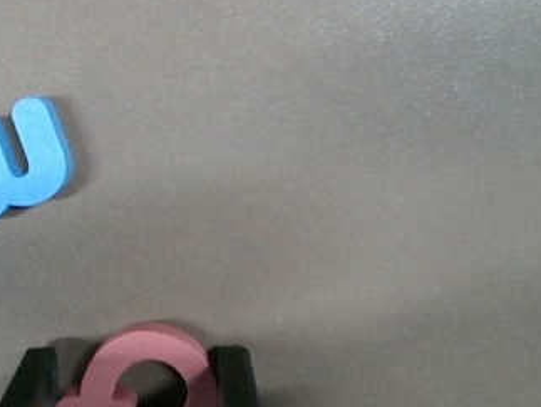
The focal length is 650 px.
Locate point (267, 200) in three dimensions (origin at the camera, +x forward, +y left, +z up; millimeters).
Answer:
(156, 1, 1)

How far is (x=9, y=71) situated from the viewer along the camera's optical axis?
148 mm

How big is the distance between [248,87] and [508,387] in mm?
93

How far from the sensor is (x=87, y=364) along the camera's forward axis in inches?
6.23

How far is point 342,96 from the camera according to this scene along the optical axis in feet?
0.504

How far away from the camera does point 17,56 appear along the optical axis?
0.484 ft

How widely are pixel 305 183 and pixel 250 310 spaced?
0.033 m

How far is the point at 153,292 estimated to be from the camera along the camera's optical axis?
0.157m

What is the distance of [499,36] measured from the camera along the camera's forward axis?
15.4 centimetres

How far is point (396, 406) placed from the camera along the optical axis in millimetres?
164

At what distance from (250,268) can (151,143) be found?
0.038 m

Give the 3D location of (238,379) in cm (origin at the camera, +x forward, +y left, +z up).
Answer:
(14.3, 0.7, -3.7)

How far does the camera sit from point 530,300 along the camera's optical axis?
16.3 centimetres

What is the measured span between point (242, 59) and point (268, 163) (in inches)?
1.00

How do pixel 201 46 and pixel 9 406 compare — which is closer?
pixel 9 406

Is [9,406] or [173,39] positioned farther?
[173,39]

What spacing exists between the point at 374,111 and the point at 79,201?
7.3 cm

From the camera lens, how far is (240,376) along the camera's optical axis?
5.69 inches

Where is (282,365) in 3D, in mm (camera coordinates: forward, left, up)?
(161, -2, -38)

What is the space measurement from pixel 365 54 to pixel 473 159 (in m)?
0.035

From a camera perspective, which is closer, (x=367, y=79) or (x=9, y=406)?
(x=9, y=406)
